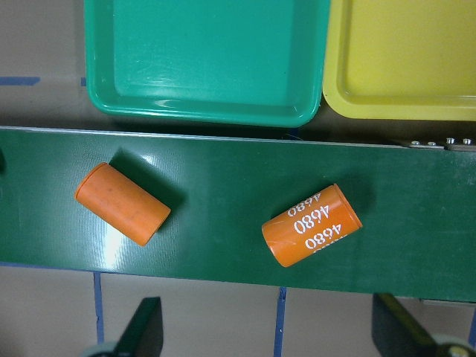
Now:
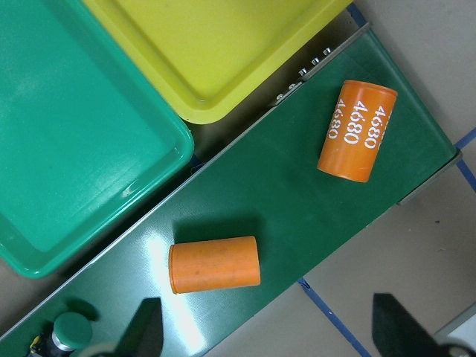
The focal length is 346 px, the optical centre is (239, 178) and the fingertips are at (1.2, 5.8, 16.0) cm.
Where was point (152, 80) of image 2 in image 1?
[329, 42]
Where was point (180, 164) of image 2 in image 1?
[285, 123]
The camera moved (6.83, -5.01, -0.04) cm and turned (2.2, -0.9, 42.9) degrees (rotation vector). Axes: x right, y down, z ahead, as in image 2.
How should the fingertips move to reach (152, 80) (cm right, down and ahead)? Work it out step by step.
In image 1: (329, 42)
Lens distortion: small
Corrected for the turn = (329, 42) rotated by (-2.2, 0.9, -42.9) degrees = (222, 30)
Disparity in x = 222 - 152 = 70 px
Pixels from centre = 222 - 239 = -17 px
Depth = (focal length × move right - pixels from centre × move ahead) / disparity = (346 × 6.83 - (-17) × (-0.04)) / 70 = (2363.18 - 0.68) / 70 = 2362.5 / 70 = 33.8 cm
Right of the camera = (x - centre x) × depth / focal length = (152 - 239) × 33.8 / 346 = -8.5 cm
Down from the camera = (y - centre y) × depth / focal length = (80 - 178) × 33.8 / 346 = -9.6 cm
From the fingertips = (right, down, depth) - fingertips = (-8.5, -9.6, 33.8) - (1.2, 5.8, 16.0) = (-9.7, -15.4, 17.8) cm
If I closed now, would that point be between the fingertips? no
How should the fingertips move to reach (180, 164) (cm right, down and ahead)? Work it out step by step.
In image 1: (285, 123)
Lens distortion: small
Corrected for the turn = (285, 123) rotated by (-2.2, 0.9, -42.9) degrees = (245, 117)
Disparity in x = 245 - 180 = 65 px
Pixels from centre = 245 - 239 = 6 px
Depth = (focal length × move right - pixels from centre × move ahead) / disparity = (346 × 6.83 - 6 × (-0.04)) / 65 = (2363.18 - (-0.24)) / 65 = 2363.42 / 65 = 36.4 cm
Right of the camera = (x - centre x) × depth / focal length = (180 - 239) × 36.4 / 346 = -6.2 cm
Down from the camera = (y - centre y) × depth / focal length = (164 - 178) × 36.4 / 346 = -1.5 cm
From the fingertips = (right, down, depth) - fingertips = (-6.2, -1.5, 36.4) - (1.2, 5.8, 16.0) = (-7.4, -7.3, 20.4) cm
If I closed now, would that point be between the fingertips? no
